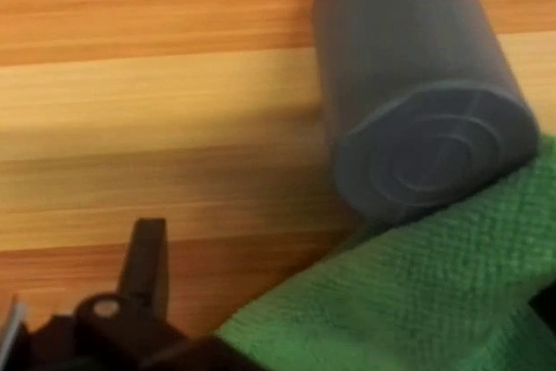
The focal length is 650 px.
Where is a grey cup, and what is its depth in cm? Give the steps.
Position in the image: (414, 69)
Edge pixels: (326, 112), (495, 34)
Apparent span = sqrt((495 - 326)^2 + (112 - 34)^2) = 186 px
Real span ≈ 4.3 cm
Depth = focal length * real span / apparent span = 650 * 4.3 / 186 = 15.0 cm
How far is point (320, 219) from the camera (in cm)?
21.4
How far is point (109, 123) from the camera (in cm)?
20.6
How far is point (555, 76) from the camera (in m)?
0.201
